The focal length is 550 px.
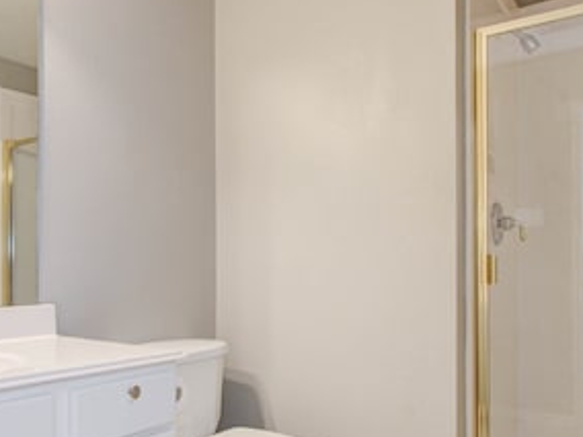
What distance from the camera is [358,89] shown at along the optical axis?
7.14 ft

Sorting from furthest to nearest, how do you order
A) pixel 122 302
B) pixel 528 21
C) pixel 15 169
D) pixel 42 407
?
pixel 528 21, pixel 122 302, pixel 15 169, pixel 42 407

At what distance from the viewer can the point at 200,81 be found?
93.3 inches

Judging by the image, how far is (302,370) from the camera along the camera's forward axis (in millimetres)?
2184

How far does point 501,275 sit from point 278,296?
2.76 ft

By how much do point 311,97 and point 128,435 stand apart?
4.93 feet

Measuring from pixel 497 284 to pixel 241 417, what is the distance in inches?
44.4

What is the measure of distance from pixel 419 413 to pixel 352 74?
1.24 metres

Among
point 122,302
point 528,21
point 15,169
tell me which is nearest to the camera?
point 15,169

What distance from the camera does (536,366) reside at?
101 inches

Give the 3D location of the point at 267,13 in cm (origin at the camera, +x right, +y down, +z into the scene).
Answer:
(-13, -83, 238)

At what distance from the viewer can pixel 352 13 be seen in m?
2.21

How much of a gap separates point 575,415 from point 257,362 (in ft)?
4.41

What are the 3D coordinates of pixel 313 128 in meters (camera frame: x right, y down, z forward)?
(0.06, -0.34, 2.25)

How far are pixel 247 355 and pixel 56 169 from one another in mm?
1127

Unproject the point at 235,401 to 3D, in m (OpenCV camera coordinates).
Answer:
(-0.25, 0.78, 2.30)

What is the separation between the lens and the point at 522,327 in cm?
250

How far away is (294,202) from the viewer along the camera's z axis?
2.26 meters

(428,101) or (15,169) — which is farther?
(428,101)

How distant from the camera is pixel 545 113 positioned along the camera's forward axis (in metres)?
2.60

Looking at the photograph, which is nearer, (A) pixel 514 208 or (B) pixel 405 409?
(B) pixel 405 409

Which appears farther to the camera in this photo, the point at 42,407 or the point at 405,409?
the point at 405,409

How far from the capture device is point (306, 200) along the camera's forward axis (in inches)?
88.0
